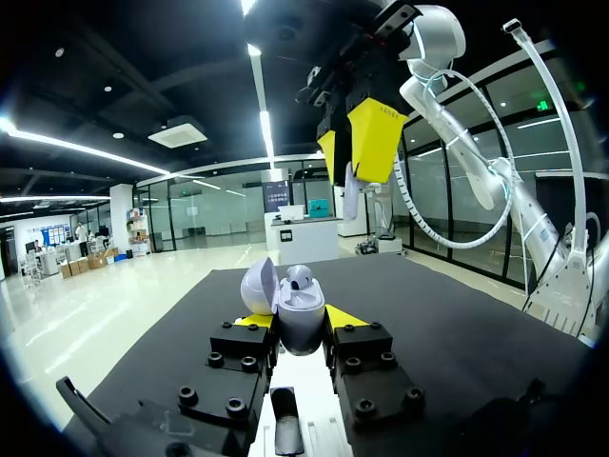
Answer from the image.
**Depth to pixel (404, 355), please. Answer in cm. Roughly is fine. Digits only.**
20

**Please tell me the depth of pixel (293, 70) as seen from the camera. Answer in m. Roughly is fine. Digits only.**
2.00

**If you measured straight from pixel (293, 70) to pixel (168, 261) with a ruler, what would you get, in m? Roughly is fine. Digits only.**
4.25

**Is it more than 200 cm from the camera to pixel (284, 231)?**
yep

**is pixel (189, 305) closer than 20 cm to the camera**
nope

